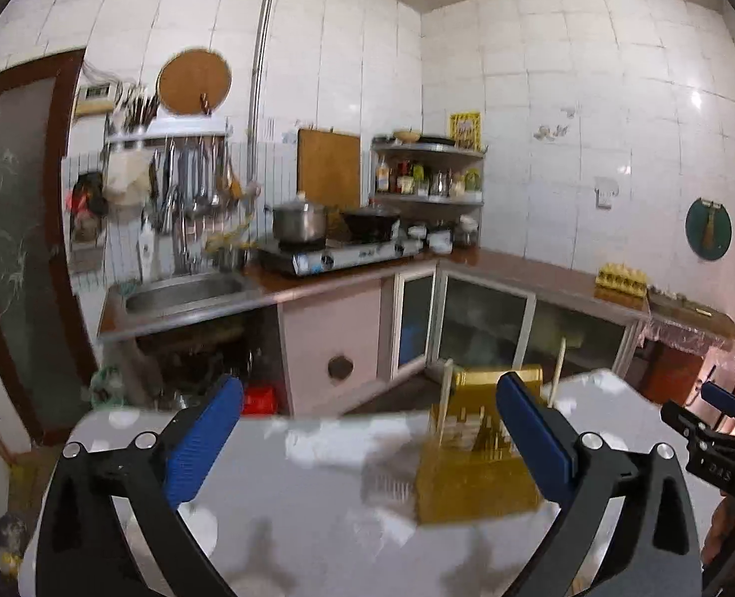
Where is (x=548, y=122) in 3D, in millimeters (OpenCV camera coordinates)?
(1095, -1056, 1400)

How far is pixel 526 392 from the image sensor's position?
91mm

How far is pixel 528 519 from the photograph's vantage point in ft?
0.861

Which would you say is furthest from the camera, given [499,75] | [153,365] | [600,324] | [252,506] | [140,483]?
[499,75]

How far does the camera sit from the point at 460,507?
258 millimetres

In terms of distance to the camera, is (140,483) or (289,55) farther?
(289,55)

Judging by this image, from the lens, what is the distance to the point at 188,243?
119.5cm

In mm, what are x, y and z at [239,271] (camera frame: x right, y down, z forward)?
(-545, -112, 1236)

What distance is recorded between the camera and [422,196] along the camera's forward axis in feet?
5.856

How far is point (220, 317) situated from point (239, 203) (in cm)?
65.1

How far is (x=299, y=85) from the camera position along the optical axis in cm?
136.2

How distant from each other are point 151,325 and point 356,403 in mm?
1049

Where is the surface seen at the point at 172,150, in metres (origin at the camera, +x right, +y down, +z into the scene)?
(-0.823, -0.615, 0.995)

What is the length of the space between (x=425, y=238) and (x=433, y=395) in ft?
3.263

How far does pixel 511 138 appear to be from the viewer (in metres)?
1.614

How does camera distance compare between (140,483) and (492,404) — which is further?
(492,404)

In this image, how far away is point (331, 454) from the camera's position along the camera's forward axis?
37.5 centimetres

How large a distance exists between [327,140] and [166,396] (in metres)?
1.571

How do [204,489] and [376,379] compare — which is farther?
[376,379]

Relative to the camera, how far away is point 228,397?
97 millimetres

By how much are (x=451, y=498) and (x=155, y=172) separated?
1434mm

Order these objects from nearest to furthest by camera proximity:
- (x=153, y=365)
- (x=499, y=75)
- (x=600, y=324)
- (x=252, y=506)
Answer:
(x=252, y=506) < (x=600, y=324) < (x=153, y=365) < (x=499, y=75)

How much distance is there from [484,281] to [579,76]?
1.443m
